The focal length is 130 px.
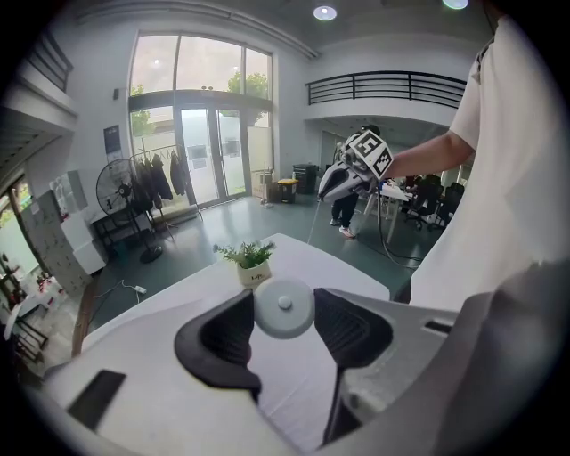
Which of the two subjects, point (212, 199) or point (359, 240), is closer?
point (359, 240)

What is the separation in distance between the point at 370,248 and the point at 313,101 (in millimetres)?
4997

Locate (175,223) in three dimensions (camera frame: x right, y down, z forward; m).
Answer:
(-2.347, -0.031, 2.465)

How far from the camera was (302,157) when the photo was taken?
4.63m

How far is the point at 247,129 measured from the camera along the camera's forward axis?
10.485ft

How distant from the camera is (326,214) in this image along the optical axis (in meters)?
2.85

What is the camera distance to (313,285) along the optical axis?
47.6 cm

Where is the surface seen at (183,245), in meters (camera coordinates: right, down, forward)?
(-1.606, 0.325, 1.882)

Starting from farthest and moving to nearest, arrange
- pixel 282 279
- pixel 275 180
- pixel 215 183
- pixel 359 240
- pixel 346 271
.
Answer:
pixel 275 180 → pixel 215 183 → pixel 359 240 → pixel 346 271 → pixel 282 279

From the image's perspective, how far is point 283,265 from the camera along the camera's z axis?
1.871 feet

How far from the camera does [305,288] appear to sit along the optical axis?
0.324 feet

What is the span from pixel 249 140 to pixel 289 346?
4239 mm

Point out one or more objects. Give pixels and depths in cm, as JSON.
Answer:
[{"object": "disc", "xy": [285, 310], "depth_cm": 8.6}]

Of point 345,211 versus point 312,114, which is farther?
point 312,114

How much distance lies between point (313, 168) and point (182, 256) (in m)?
4.01

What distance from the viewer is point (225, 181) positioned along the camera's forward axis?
3.36 meters

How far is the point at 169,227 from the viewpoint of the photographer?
2356 mm

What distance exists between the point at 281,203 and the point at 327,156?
4114 millimetres
